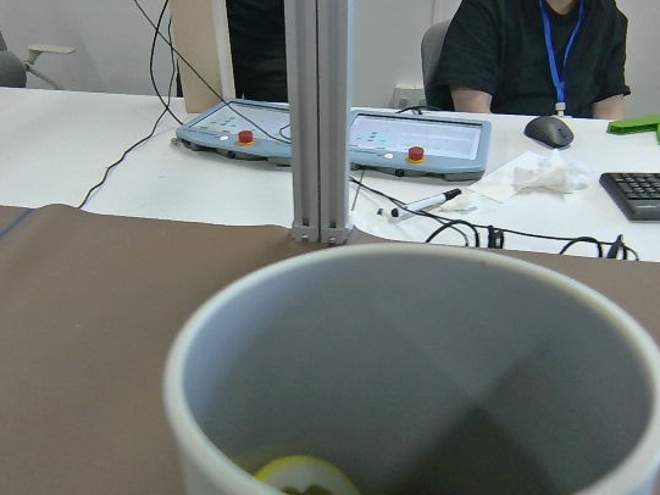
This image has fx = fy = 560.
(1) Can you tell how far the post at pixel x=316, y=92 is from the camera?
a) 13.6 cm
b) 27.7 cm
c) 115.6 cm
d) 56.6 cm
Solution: d
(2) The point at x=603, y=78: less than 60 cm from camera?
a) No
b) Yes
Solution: a
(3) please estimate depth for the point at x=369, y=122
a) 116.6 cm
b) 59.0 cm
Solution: a
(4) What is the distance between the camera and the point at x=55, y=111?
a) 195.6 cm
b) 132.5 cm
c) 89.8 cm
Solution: b
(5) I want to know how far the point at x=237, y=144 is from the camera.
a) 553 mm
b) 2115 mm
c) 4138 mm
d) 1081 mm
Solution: d
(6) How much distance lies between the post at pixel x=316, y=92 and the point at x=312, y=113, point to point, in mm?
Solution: 24 mm
